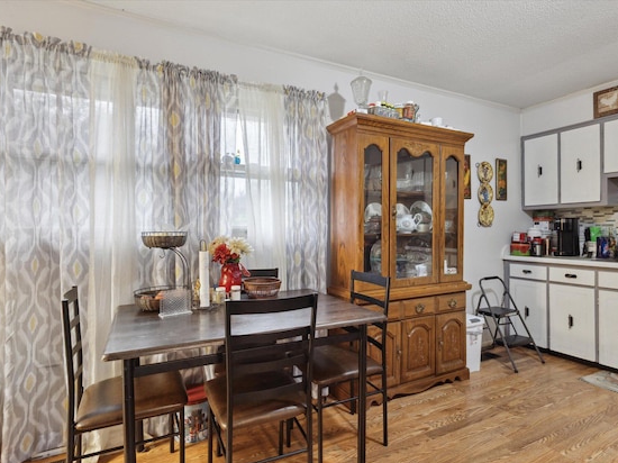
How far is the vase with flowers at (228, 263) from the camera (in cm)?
212.1
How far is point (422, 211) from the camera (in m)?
2.842
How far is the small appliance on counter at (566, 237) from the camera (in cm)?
356.1
